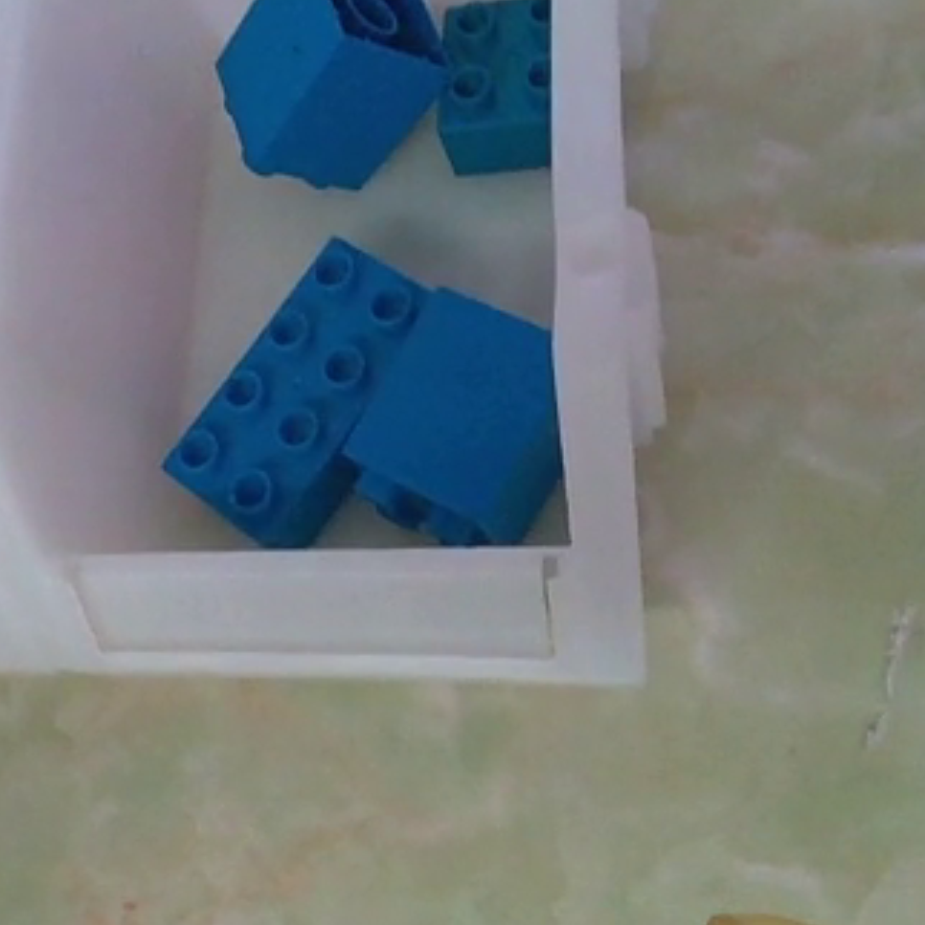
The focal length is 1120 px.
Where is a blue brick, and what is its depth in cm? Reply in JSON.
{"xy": [331, 64], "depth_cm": 22.8}
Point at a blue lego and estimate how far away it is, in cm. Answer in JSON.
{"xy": [498, 38], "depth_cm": 24.2}
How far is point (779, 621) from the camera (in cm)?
21.5
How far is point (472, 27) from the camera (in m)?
0.25
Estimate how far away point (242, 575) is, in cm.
20.6
